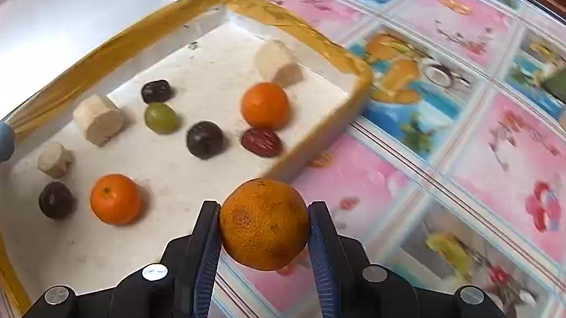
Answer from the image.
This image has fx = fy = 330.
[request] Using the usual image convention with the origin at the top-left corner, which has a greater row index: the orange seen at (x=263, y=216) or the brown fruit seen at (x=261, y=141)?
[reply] The orange.
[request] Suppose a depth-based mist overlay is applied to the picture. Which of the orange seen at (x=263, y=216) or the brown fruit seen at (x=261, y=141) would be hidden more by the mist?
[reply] The brown fruit.
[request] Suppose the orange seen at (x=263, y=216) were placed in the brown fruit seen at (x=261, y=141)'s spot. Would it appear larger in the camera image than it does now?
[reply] No.
